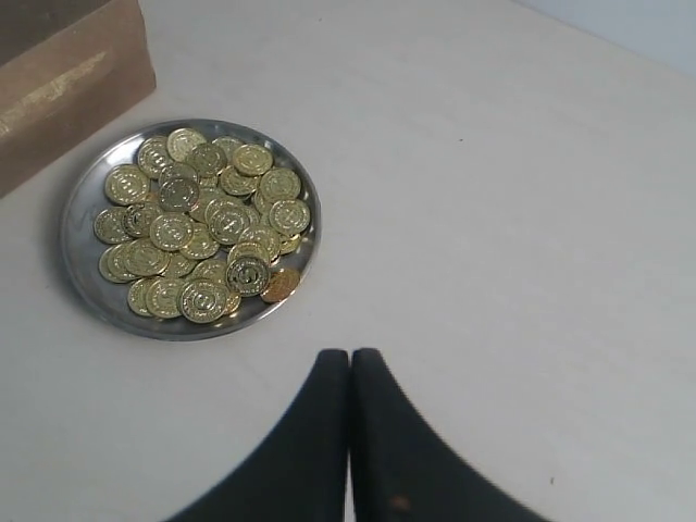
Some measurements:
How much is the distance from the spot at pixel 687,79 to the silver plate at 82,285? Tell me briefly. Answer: Somewhere around 629 mm.
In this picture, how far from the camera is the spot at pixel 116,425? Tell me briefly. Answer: Close to 367 mm.
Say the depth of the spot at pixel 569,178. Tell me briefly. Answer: Approximately 506 mm.
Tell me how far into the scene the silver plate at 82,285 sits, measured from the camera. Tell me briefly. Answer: The depth is 398 mm.
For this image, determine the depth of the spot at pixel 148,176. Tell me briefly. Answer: Around 454 mm.
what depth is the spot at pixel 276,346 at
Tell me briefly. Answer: It's 403 mm away.
